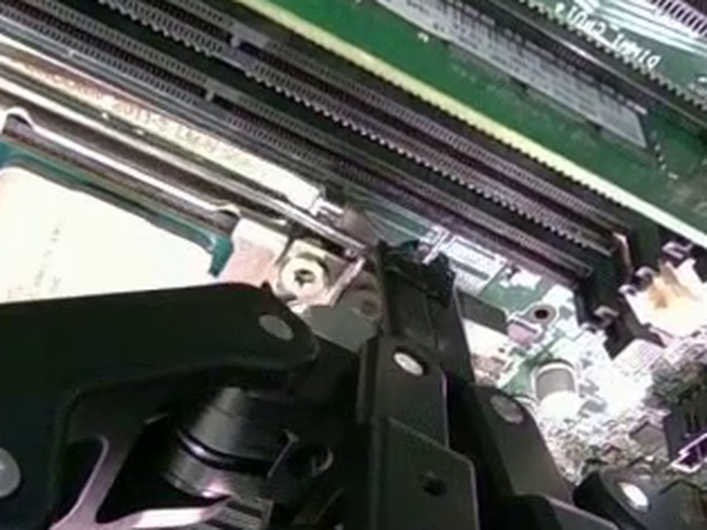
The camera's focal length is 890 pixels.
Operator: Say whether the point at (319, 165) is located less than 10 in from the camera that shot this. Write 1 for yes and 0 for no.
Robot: 1
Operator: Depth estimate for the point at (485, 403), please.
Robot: approximately 5.0 in
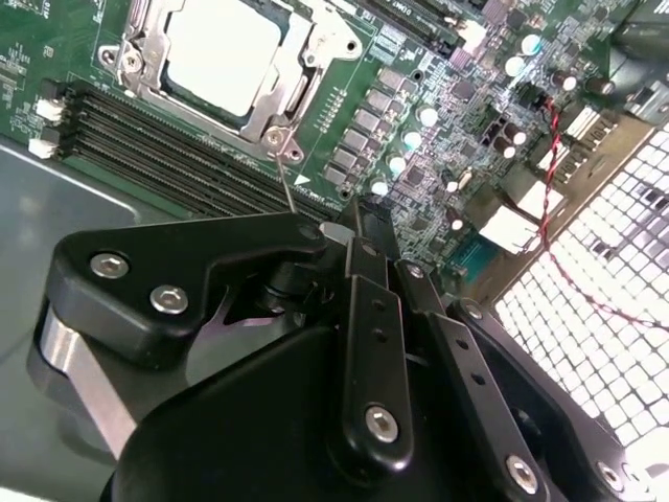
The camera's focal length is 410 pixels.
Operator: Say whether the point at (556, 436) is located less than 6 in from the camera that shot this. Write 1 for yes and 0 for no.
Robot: 1
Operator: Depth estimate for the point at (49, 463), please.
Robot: approximately 4.4 in
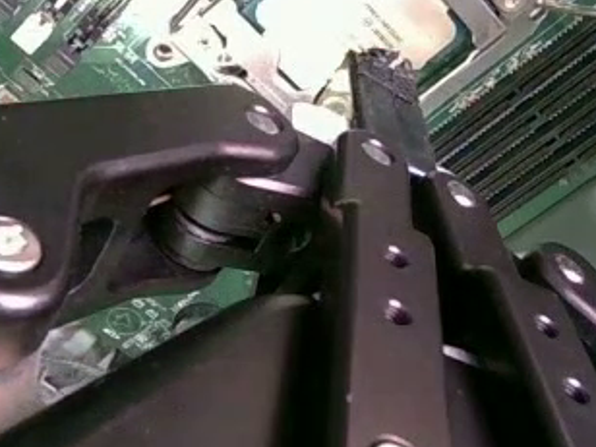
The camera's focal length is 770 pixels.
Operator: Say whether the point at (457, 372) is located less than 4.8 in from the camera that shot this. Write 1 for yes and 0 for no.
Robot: 1
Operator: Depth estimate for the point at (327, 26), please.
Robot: approximately 7.9 in
